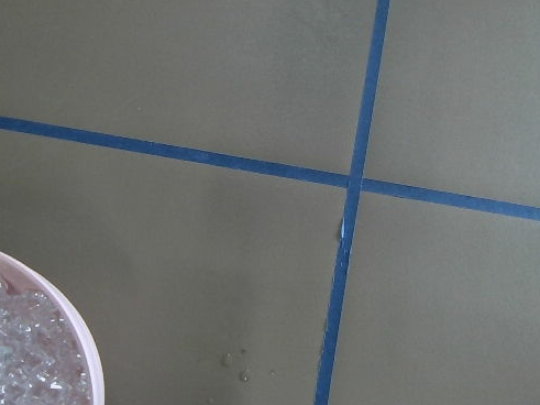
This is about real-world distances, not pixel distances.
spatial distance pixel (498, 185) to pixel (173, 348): 11.0 inches
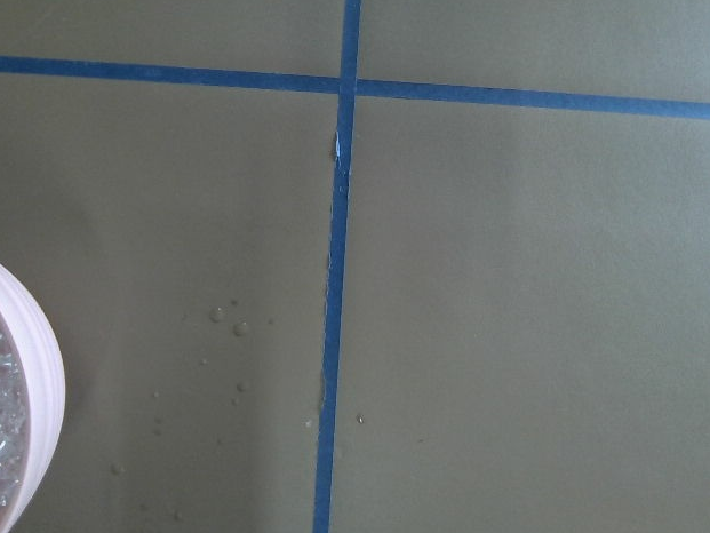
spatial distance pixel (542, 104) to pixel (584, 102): 1.1 inches
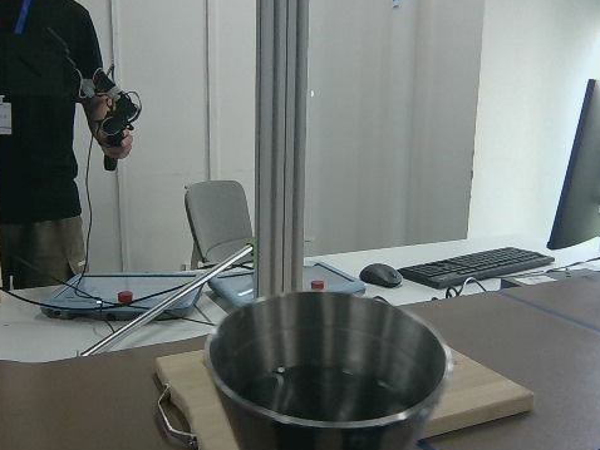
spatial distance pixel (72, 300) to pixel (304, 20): 28.7 inches
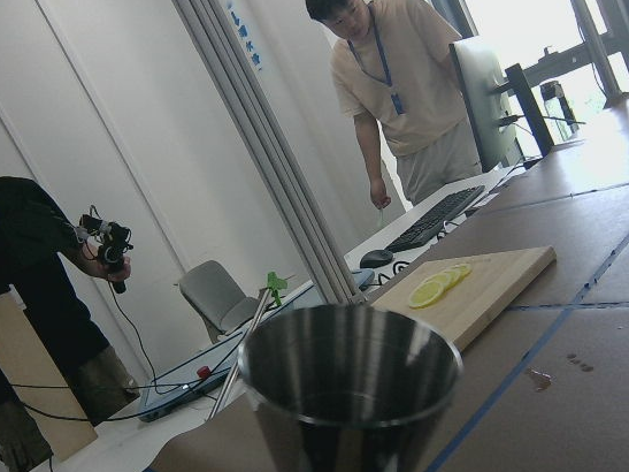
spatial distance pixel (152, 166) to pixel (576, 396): 99.8 inches
